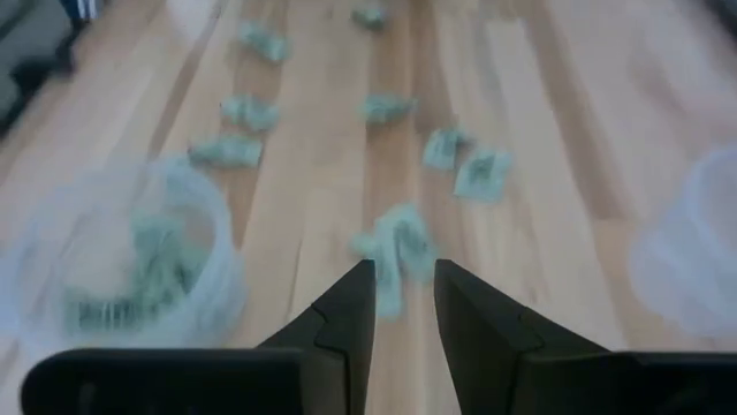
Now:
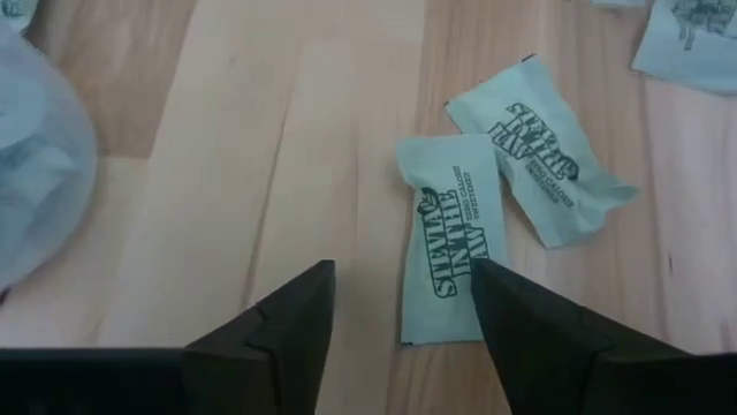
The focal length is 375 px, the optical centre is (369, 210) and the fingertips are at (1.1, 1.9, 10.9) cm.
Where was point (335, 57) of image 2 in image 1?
[322, 201]
